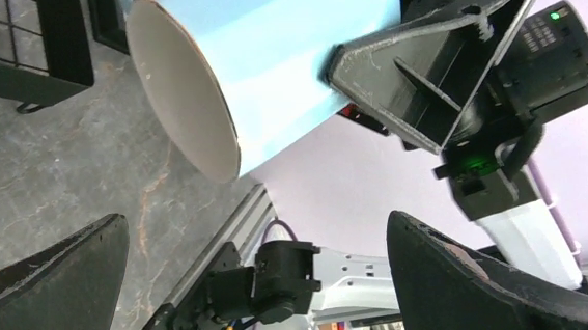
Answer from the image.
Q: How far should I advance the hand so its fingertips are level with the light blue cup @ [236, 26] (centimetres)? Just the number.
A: 5.8
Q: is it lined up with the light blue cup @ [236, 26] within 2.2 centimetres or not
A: No.
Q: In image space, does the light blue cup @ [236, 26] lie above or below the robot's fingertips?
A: Above.
